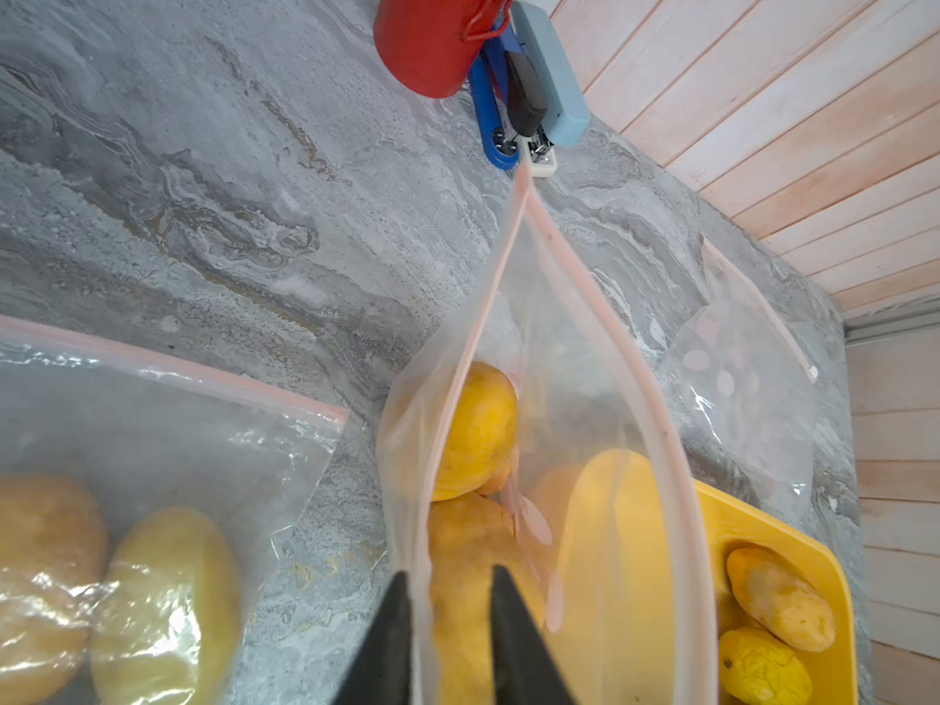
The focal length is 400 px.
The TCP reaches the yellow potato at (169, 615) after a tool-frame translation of 121 mm left, 80 mm down and 43 mm forward.
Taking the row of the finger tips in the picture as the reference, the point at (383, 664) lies below it.
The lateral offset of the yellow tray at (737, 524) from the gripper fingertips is 262 mm right.
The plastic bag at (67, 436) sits 211 mm from the camera.
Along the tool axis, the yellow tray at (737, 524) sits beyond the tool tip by 195 mm.
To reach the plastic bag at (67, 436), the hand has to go left.
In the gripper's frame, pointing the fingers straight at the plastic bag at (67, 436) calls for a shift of 205 mm left and 41 mm down.
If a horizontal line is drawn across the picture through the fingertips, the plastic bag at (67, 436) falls above it.
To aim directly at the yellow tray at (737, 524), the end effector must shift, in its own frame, down.
